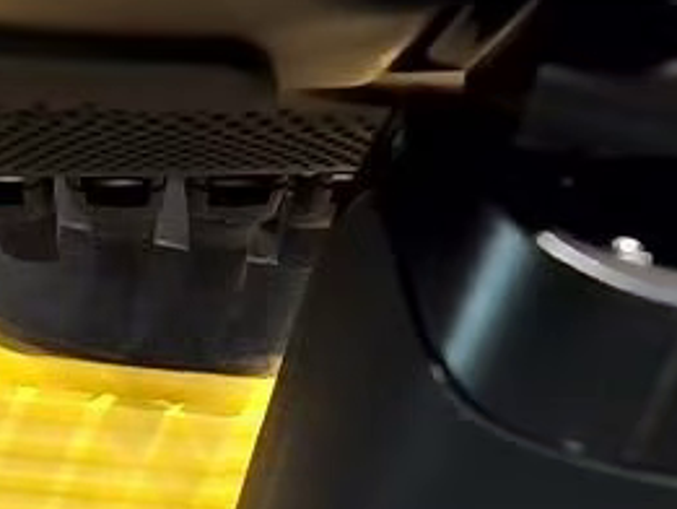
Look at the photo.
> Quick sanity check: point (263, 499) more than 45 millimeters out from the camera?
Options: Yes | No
Yes
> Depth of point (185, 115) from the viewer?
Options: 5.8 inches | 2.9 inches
2.9 inches
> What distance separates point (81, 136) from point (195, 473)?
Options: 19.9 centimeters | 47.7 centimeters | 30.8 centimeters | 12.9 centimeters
19.9 centimeters
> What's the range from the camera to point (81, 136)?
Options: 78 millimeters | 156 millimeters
78 millimeters
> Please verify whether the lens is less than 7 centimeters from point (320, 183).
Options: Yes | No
No
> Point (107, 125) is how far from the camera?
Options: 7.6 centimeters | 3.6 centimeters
7.6 centimeters
